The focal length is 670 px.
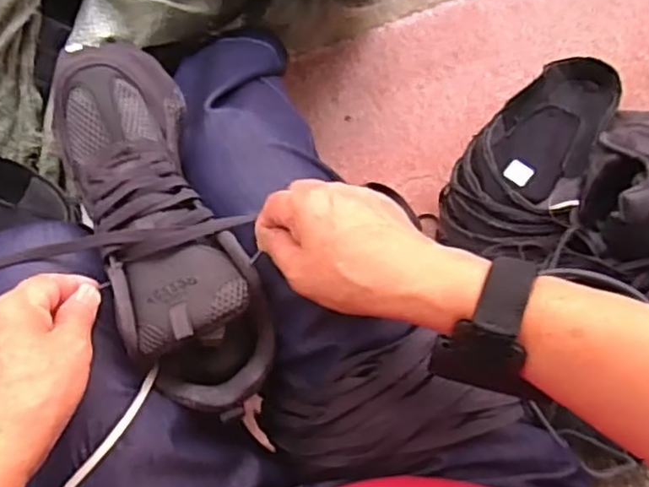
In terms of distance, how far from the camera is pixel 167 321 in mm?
402

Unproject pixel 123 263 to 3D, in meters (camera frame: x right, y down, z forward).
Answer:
(-0.124, 0.013, 0.412)

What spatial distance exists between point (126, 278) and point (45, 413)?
10.8 centimetres

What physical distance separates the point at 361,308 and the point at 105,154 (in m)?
0.200

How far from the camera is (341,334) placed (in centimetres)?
42.3

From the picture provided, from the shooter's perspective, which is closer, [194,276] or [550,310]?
[550,310]

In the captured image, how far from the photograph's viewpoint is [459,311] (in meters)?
0.316

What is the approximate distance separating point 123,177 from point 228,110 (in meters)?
0.089

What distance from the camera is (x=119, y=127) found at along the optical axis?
1.408ft

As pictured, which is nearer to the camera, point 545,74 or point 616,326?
point 616,326

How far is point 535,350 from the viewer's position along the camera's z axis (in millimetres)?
306

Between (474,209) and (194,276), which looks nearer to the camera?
(194,276)

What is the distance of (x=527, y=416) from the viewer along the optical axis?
44.2 centimetres

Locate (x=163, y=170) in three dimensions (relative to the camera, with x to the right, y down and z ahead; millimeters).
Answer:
(-102, -46, 426)

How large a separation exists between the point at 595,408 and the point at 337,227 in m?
0.150

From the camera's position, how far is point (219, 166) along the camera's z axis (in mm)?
453

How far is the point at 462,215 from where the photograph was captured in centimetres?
79.1

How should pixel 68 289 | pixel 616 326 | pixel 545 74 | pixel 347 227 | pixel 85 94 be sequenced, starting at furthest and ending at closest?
pixel 545 74
pixel 85 94
pixel 68 289
pixel 347 227
pixel 616 326

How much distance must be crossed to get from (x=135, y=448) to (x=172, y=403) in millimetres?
37

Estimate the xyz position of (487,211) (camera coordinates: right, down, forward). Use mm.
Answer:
(183, -36, 762)

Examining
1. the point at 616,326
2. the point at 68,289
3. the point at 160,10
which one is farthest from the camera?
the point at 160,10

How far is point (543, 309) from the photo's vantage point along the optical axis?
30.6cm

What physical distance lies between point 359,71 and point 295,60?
0.084 metres
